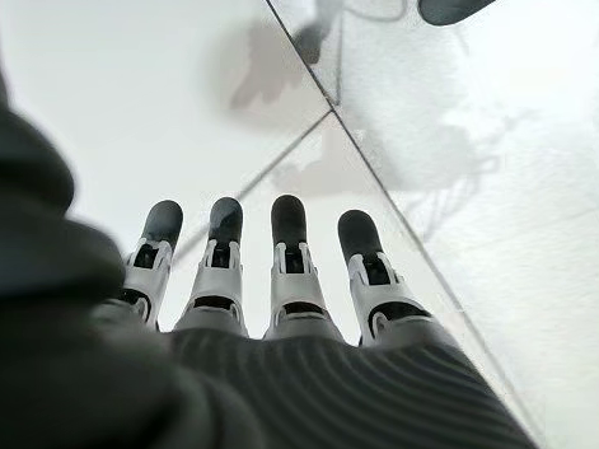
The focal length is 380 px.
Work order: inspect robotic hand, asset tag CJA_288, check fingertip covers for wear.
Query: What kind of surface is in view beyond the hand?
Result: It is a pale, glossy surface that looks like a tiled floor, with dark lines between the sections.
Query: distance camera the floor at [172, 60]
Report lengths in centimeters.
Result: 32.2 cm
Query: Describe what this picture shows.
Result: A robotic hand with grey and black fingers reaches out over a pale, shiny tiled surface with dark seams and faint shadows or reflections.
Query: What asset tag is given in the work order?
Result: The asset tag is CJA_288.
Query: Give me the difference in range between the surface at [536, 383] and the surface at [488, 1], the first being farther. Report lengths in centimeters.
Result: 19.7 cm
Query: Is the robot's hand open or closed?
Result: The hand looks open, with its four visible fingers stretched out.
